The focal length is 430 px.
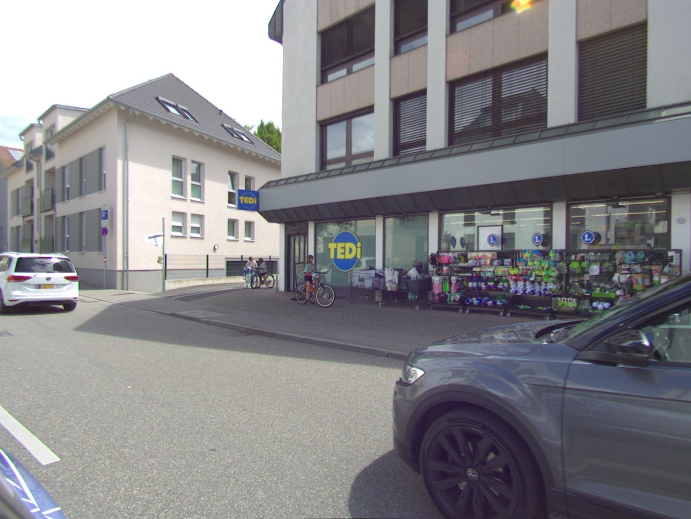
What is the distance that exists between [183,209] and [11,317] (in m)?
13.0

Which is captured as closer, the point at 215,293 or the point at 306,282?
the point at 306,282

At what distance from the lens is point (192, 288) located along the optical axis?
19427 mm

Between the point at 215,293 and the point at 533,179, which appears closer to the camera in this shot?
the point at 533,179

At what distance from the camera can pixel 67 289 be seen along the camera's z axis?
11666 mm

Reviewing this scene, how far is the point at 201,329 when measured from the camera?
33.1 ft

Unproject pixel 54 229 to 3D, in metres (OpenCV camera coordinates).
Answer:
(-19.64, -1.98, 29.73)

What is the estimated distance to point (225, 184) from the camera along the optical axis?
26.5 metres

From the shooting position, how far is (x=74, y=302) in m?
11.7

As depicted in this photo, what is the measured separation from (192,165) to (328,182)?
14.7 meters

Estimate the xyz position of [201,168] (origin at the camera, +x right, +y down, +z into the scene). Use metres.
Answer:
(-8.24, -5.10, 24.99)

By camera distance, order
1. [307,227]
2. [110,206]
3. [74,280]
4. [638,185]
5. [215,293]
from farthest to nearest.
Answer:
[110,206], [215,293], [307,227], [74,280], [638,185]

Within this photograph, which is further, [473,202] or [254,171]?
[254,171]

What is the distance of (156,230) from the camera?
2199cm

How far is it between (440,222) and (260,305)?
602 cm

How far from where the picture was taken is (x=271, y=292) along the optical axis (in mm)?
16728

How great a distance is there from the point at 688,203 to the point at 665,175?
2.98 feet

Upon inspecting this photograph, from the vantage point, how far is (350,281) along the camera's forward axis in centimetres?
1392

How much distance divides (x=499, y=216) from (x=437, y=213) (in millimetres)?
3693

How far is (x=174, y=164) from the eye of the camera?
77.2ft

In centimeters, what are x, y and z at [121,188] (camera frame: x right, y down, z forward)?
(-1037, -320, 2028)

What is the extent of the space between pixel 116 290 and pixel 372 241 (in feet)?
42.9

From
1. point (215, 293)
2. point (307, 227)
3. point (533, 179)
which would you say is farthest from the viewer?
point (215, 293)
